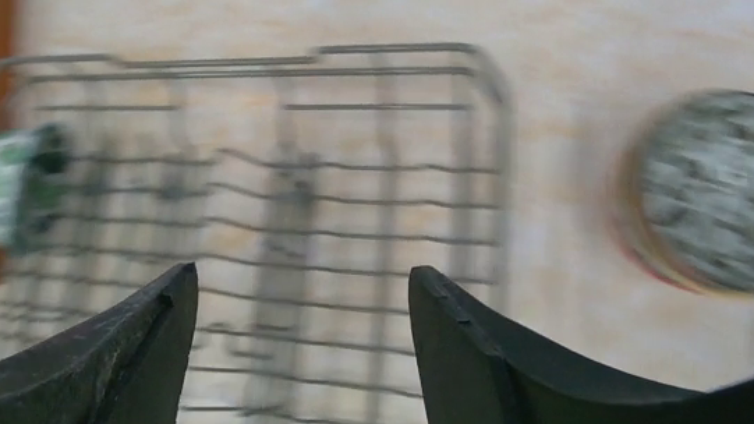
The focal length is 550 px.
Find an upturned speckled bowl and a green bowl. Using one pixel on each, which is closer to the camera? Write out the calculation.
Upturned speckled bowl: at (701, 188), depth ≈ 34.5 cm
Green bowl: at (4, 188), depth ≈ 40.6 cm
Comparison: 34.5 < 40.6
Closer to the camera: upturned speckled bowl
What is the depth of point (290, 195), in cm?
46.8
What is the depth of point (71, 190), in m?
0.52
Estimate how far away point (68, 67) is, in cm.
56.7
